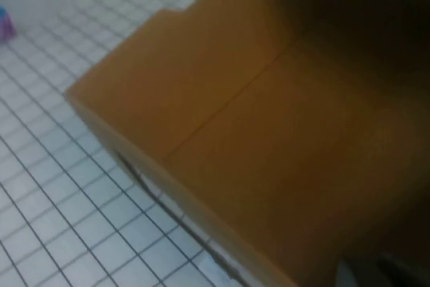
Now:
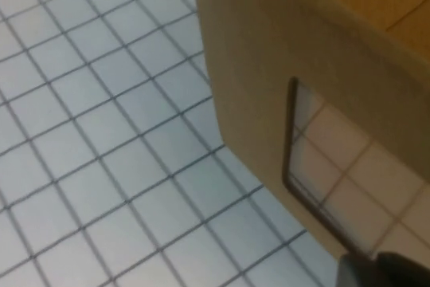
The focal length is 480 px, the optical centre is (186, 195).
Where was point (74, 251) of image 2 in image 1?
[87, 264]
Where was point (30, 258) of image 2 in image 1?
[61, 272]
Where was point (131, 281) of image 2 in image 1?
[123, 277]
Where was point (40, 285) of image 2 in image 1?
[67, 286]
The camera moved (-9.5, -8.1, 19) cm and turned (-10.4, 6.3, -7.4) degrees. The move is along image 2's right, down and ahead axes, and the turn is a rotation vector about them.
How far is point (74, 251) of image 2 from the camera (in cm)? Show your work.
Same point in image 1: (87, 264)
Lens distortion: small
With the camera's turn undone = (87, 264) rotated by (10.4, -6.3, 7.4) degrees = (29, 160)
Shift in y = 160 - 251 = -91 px
Pixels from centre = 160 - 195 = -35 px
Depth = (focal length * move down - pixels from centre * move ahead) / shift = (480 * (-8.1) - (-35) * 19) / (-91) = (-3888 - (-665)) / (-91) = -3223 / (-91) = 35.4 cm
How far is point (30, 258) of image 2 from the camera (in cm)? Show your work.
Same point in image 1: (61, 272)
Lens distortion: small
With the camera's turn undone = (61, 272) rotated by (10.4, -6.3, 7.4) degrees = (1, 165)
Shift in y = 165 - 258 = -93 px
Pixels from centre = 165 - 195 = -30 px
Depth = (focal length * move down - pixels from centre * move ahead) / shift = (480 * (-8.1) - (-30) * 19) / (-93) = (-3888 - (-570)) / (-93) = -3318 / (-93) = 35.7 cm
